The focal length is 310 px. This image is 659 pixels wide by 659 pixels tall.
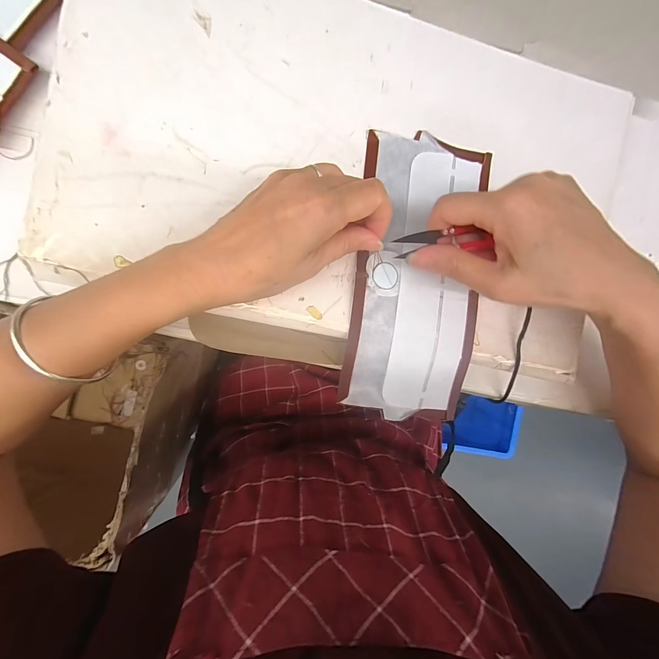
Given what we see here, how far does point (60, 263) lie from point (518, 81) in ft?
1.296

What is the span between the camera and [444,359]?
0.863ft

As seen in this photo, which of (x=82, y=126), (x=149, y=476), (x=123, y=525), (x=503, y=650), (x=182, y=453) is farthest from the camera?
(x=182, y=453)

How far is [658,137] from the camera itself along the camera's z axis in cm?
31.5

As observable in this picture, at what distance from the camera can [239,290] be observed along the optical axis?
0.189 meters

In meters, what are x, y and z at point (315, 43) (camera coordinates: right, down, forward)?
(-0.011, -0.227, 0.242)

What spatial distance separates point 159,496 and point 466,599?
0.378 metres

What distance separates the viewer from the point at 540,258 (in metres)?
0.183

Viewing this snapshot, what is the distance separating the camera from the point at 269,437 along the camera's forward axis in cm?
36.9

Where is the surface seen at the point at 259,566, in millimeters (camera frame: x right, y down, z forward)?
(-44, 150, 193)

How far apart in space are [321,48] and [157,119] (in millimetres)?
140

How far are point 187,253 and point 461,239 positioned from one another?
0.195m

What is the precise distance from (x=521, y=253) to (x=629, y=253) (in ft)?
0.206

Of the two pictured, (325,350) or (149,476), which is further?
(149,476)

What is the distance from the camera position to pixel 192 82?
0.229 meters

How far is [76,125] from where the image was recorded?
219 millimetres

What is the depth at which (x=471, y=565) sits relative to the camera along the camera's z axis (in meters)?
0.223

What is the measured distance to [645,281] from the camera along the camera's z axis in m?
0.184

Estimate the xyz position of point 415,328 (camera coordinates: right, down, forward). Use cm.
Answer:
(7.2, -0.1, 25.6)

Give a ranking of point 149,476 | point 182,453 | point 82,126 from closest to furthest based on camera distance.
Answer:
point 82,126, point 149,476, point 182,453

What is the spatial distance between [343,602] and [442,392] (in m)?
0.169
